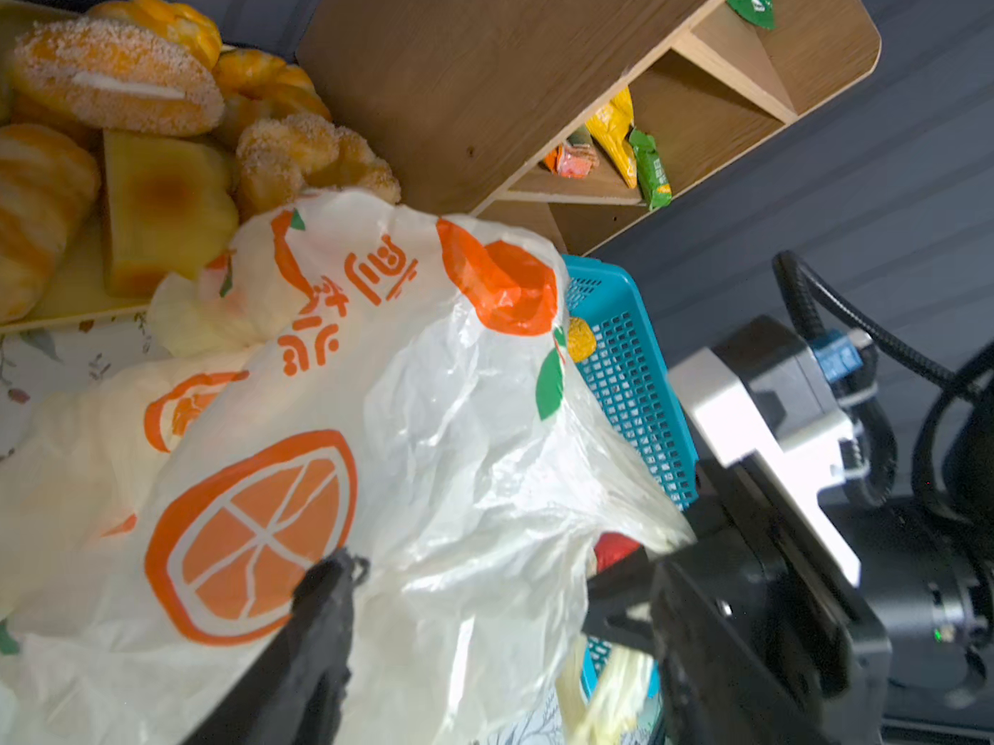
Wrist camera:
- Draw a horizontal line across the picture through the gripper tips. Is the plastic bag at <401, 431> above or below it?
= above
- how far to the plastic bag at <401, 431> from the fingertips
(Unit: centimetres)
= 5.1
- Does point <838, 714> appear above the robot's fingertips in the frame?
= no
